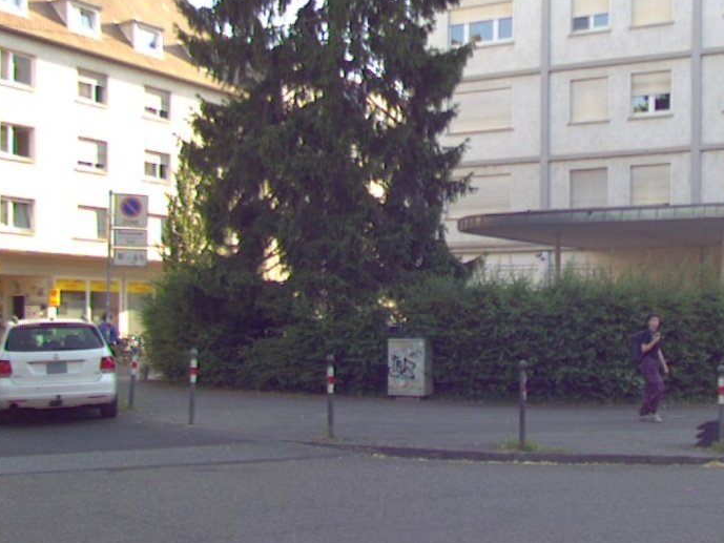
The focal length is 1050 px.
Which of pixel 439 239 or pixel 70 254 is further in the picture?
pixel 70 254

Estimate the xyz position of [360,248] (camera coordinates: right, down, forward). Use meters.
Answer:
(0.03, -0.41, 19.77)

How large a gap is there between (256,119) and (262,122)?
1.07 metres

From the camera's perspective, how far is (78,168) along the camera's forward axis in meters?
45.3

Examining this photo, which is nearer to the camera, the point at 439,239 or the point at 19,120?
the point at 439,239

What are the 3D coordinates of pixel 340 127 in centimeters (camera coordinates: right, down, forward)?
(-38, -282, 2154)

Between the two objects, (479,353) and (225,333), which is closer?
(479,353)

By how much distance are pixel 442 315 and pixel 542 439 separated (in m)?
6.91

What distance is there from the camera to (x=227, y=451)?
12304 mm

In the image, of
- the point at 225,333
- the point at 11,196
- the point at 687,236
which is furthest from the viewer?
the point at 11,196

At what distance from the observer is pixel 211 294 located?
22.2m

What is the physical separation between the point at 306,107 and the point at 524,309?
5.99 m

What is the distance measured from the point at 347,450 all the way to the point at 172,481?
9.24 ft

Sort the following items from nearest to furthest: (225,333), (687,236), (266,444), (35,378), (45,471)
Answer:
1. (45,471)
2. (266,444)
3. (35,378)
4. (225,333)
5. (687,236)

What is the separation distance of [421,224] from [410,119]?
207cm

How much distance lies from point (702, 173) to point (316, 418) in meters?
21.0

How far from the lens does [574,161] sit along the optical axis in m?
34.5

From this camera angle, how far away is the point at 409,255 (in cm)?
2098

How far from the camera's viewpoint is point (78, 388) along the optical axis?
14763 mm

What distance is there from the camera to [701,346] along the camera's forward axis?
19008 millimetres

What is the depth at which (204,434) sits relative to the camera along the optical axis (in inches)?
516

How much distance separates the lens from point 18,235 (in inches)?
1685

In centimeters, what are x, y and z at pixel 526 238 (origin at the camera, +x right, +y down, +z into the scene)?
(499, -96, 3129)
